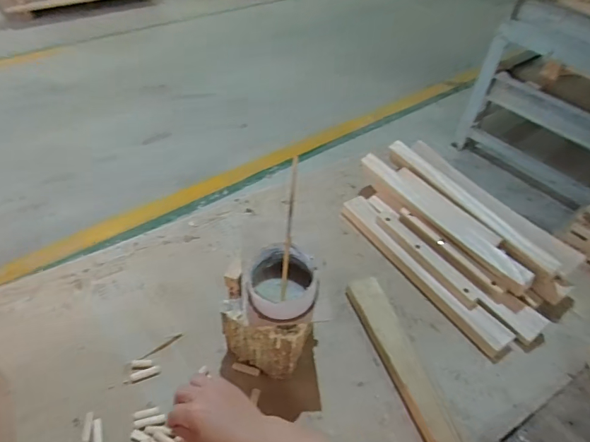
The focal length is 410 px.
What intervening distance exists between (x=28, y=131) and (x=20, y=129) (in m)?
0.048

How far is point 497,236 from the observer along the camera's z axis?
687 millimetres

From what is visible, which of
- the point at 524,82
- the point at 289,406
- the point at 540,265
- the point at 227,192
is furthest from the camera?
the point at 524,82

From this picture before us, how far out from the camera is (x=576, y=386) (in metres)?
0.625

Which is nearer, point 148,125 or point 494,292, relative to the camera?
point 494,292

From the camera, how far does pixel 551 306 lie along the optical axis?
27.19 inches

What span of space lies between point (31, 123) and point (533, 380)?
8.850ft

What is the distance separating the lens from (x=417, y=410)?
0.561 m

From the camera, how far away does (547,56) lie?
2.135m

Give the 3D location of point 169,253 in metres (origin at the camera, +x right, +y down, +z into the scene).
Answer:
(-0.232, 0.061, 0.752)

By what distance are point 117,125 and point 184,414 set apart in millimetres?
2377

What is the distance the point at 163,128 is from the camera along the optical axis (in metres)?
2.494

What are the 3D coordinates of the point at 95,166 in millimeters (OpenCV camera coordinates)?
(-1224, -331, 2491)

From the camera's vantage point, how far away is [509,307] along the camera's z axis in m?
0.670

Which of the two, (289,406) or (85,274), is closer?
(289,406)

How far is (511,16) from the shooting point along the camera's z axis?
1.959 m

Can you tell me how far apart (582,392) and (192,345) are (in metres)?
0.601

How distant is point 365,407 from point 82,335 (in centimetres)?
44.3

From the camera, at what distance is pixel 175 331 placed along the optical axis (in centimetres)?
64.3

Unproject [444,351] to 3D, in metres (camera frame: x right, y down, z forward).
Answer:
(0.237, 0.207, 0.647)

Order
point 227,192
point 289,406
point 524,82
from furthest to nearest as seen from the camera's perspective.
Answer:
point 524,82 → point 227,192 → point 289,406

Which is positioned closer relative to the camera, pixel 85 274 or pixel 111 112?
pixel 85 274

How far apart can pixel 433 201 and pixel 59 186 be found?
6.902 feet
